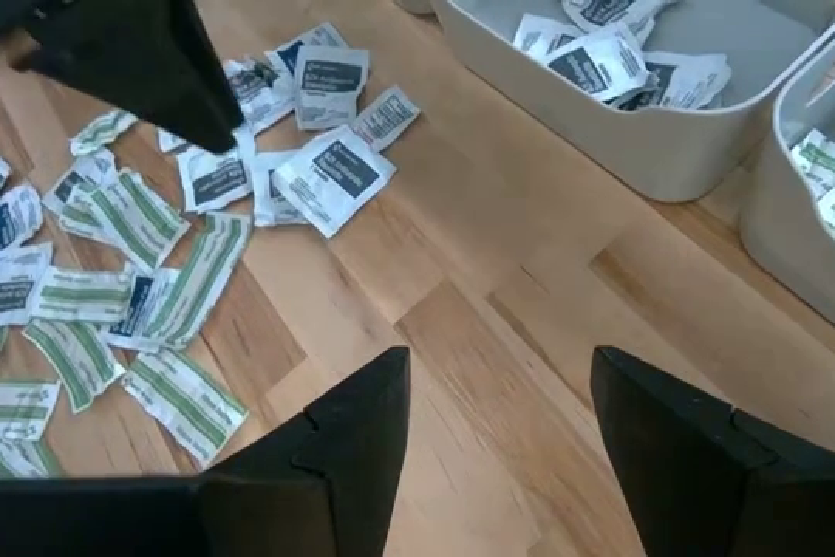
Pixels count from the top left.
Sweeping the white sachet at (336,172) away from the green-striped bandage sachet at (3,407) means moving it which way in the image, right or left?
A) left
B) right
B
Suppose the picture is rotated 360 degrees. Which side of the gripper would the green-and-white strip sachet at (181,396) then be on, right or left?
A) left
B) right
A
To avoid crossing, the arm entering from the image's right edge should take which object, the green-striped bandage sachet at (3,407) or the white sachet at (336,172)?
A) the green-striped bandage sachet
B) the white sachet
B
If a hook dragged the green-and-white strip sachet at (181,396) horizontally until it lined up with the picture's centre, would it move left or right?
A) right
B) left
A
